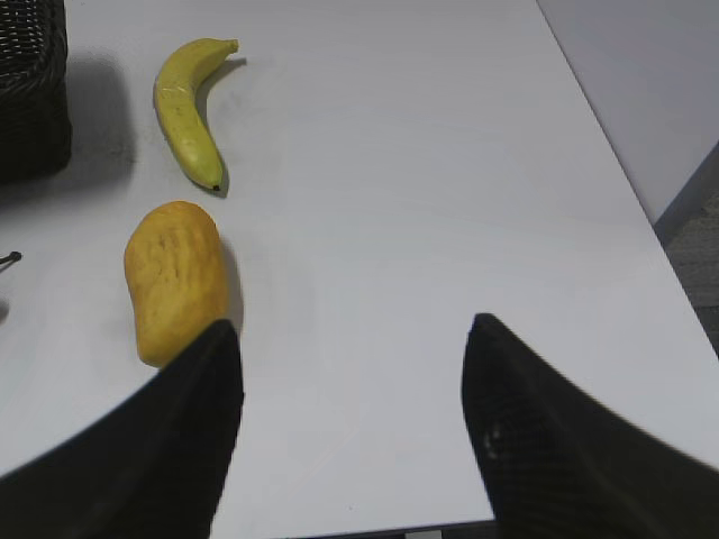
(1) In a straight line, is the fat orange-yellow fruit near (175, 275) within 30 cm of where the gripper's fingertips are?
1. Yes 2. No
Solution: 1
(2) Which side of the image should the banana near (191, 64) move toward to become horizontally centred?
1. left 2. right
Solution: 2
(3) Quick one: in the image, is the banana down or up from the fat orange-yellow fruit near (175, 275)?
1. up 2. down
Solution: 1
